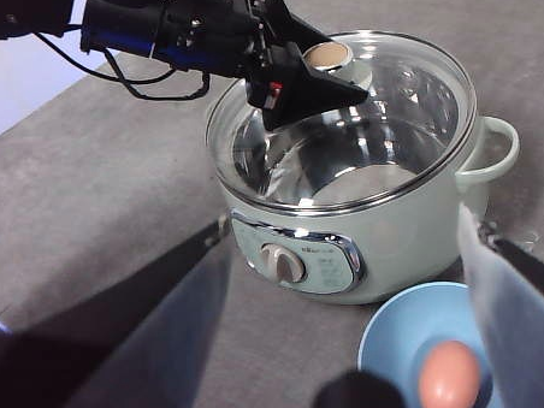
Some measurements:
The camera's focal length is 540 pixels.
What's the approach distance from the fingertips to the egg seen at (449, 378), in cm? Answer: Looks like 17.2 centimeters.
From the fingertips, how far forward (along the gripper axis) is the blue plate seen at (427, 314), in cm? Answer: Looks like 22.2 centimeters.
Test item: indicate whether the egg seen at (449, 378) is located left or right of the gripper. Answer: Right!
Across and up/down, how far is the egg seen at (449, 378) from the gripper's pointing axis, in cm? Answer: The sideways and vertical offset from the gripper's axis to the egg seen at (449, 378) is 6.9 centimeters to the right and 22.5 centimeters down.
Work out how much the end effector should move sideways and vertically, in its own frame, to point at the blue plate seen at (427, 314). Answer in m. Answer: It's 0.060 meters to the right and 0.214 meters down in the gripper's frame.
